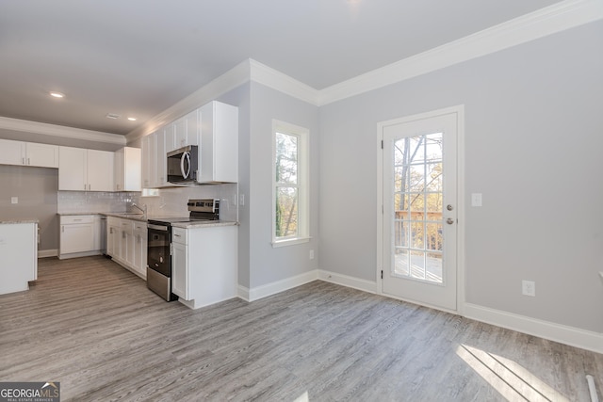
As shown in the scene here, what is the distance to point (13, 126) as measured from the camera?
5.20 m

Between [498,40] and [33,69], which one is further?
[33,69]

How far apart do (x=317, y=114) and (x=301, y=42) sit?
1343 millimetres

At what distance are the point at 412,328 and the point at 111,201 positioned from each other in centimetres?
679

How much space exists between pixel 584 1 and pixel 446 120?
4.06 ft

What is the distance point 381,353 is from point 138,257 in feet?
11.8

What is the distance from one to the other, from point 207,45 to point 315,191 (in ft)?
7.19

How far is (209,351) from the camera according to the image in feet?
6.95

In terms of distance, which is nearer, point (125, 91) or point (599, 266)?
point (599, 266)

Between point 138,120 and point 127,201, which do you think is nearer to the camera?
point 138,120

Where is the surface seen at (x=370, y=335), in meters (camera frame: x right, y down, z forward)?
(0.59, 1.15, 2.37)

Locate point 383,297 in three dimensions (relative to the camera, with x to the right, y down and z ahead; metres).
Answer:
(0.97, 1.14, 3.26)

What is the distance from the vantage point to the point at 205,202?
374 cm

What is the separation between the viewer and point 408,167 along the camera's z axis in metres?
3.14

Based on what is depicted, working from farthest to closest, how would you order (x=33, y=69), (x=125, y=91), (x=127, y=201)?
(x=127, y=201)
(x=125, y=91)
(x=33, y=69)

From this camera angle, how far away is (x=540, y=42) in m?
2.37

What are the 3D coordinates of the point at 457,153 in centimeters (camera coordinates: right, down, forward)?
(157, -47, 279)

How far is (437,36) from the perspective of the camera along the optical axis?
2.66m

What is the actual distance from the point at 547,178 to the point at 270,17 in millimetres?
2724

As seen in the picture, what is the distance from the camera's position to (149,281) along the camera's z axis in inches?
141

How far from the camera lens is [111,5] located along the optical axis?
2.23 m

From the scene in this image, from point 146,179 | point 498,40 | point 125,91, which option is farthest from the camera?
point 146,179

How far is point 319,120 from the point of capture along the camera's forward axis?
4.05 metres
